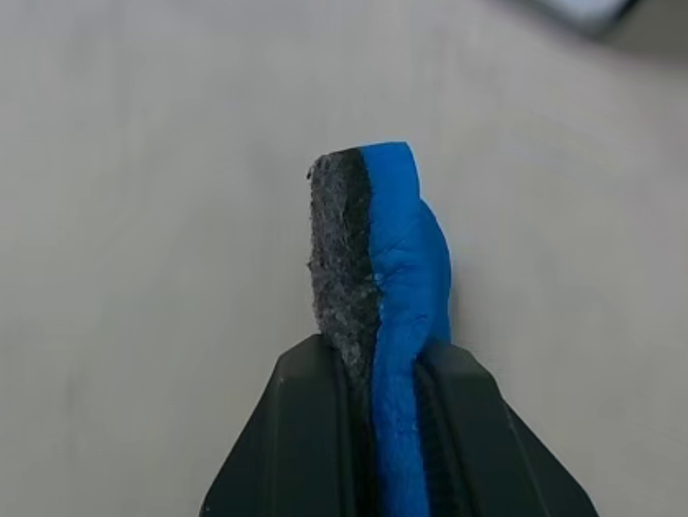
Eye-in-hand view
Which is nearest the camera out of the eraser @ column 385, row 303 and the point at column 53, row 260? -> the eraser @ column 385, row 303
Distance between the eraser @ column 385, row 303 and the point at column 351, row 468 please
A rough figure will do. Spell it out. -> twenty-eight millimetres
Pick the nearer of the point at column 351, row 468 and the point at column 23, row 351. -> the point at column 351, row 468
Does the gap between the lens and the point at column 397, row 149 exceed 200 millimetres? -> no
